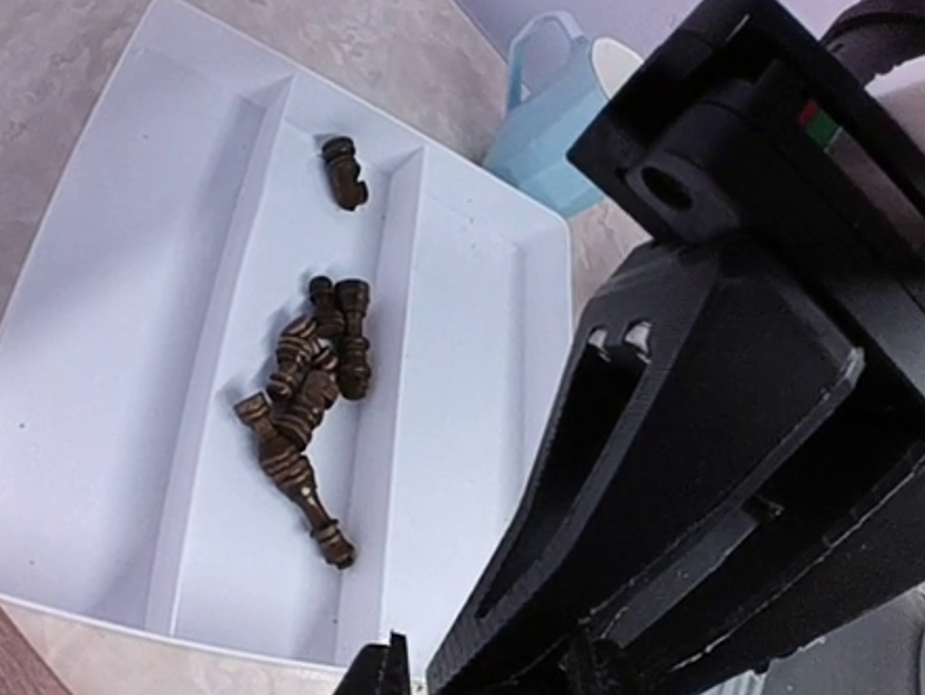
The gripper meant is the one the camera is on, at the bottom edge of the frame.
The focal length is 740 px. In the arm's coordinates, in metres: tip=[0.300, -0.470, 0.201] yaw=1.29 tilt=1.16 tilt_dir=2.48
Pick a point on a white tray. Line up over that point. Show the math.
White tray: pixel (111, 501)
Spot straight below the gripper: (488, 670)
Offset right in the picture ~ -0.017 m
Offset up in the picture ~ 0.063 m
Picture right, in the arm's axes = (cos(yaw), sin(yaw)) = (cos(1.29), sin(1.29)) = (0.277, 0.961)
Picture up, in the arm's axes = (-sin(yaw), cos(yaw)) = (-0.961, 0.277)
Move = offset right * picture right + offset up * picture up = -0.017 * (0.277, 0.961) + 0.063 * (-0.961, 0.277) = (-0.065, 0.001) m
New position = tip + move = (0.300, -0.470) + (-0.065, 0.001) = (0.235, -0.469) m
Length of the move = sqrt((-0.065)**2 + 0.001**2) = 0.065 m
Lined up to begin with (within 0.02 m)? 0.065 >= 0.02, so no
